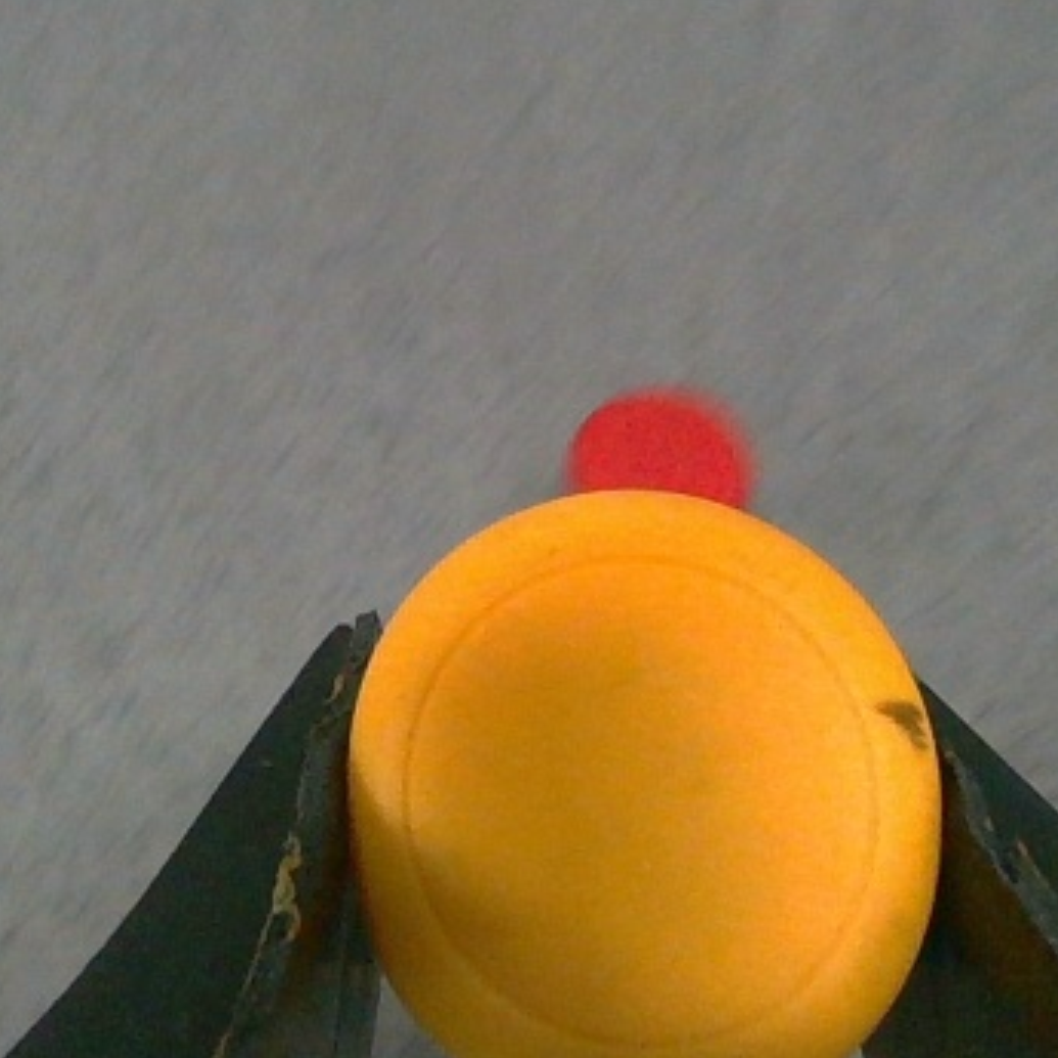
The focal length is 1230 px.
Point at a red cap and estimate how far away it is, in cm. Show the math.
Location: (654, 449)
Endpoints: (574, 435), (748, 451)
Span in pixels = sqrt((748 - 574)^2 + (451 - 435)^2) = 175 px
Actual span: about 3.5 cm
Distance from the camera = focal length * actual span / span in pixels = 1230 * 3.5 / 175 = 24.6 cm
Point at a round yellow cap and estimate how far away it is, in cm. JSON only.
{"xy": [645, 789], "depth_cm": 7.7}
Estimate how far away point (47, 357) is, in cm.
36.1
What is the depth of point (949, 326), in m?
0.363
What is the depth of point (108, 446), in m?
0.342
